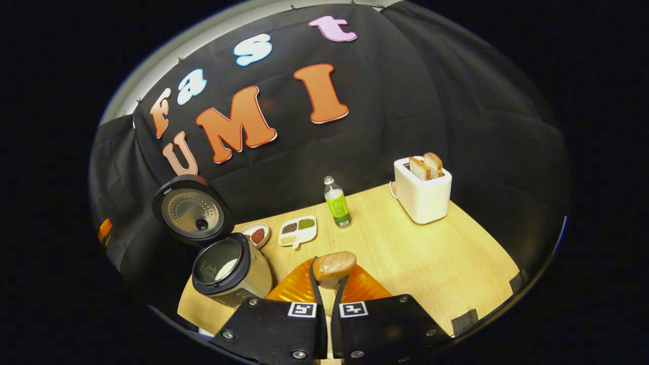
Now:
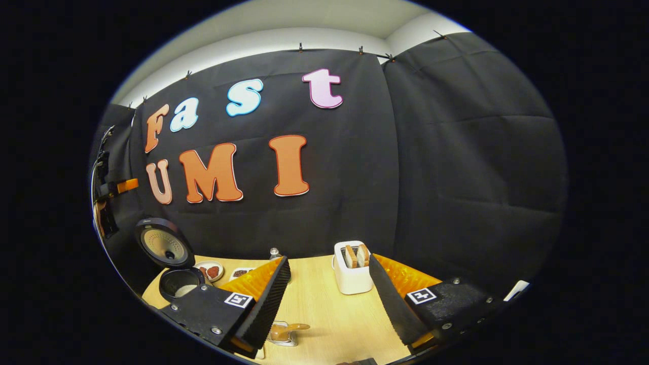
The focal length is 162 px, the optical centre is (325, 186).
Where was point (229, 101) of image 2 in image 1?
[237, 56]
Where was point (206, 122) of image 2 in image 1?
[217, 81]
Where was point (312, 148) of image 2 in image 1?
[341, 74]
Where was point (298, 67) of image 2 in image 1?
[300, 19]
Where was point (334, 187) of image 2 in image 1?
[375, 109]
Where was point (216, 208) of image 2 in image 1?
[249, 159]
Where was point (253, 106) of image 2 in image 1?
[266, 52]
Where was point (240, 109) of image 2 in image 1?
[252, 58]
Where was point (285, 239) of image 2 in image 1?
[333, 173]
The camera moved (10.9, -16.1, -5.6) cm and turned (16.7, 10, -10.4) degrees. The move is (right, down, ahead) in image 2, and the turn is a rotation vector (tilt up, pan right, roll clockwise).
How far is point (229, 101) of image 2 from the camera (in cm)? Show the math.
Same point in image 1: (237, 56)
Lens distortion: too large to triangulate
Depth by eye ≈ 61.8 cm
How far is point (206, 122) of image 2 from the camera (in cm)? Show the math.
Same point in image 1: (217, 81)
Lens distortion: too large to triangulate
Depth by eye ≈ 61.1 cm
